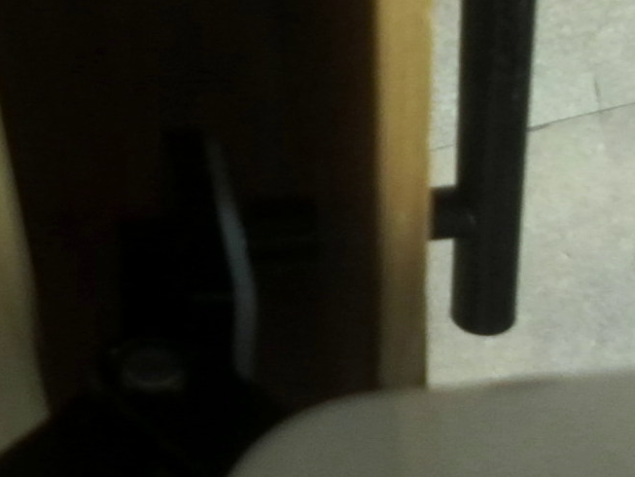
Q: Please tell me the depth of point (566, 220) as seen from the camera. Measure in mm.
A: 310mm
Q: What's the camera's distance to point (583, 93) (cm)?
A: 28.9cm
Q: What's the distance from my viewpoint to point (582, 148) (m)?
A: 0.298m
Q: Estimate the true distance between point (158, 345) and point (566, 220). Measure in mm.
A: 218mm
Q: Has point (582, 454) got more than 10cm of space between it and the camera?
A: nope
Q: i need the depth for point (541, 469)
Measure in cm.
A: 8.1cm
